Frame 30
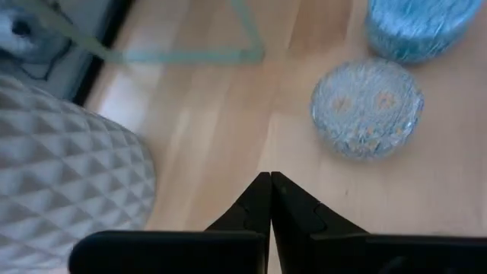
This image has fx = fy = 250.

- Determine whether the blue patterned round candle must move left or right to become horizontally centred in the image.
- Left
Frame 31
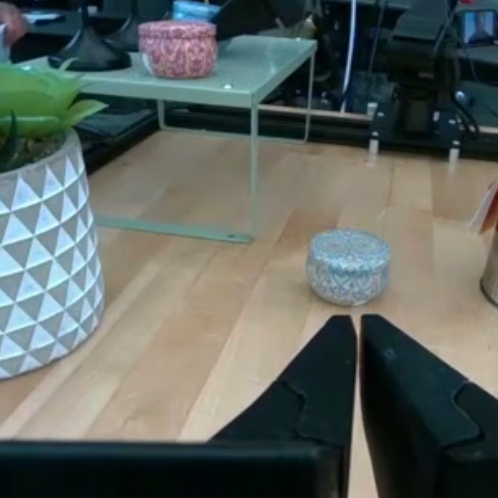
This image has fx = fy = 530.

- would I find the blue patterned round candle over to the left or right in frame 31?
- Right
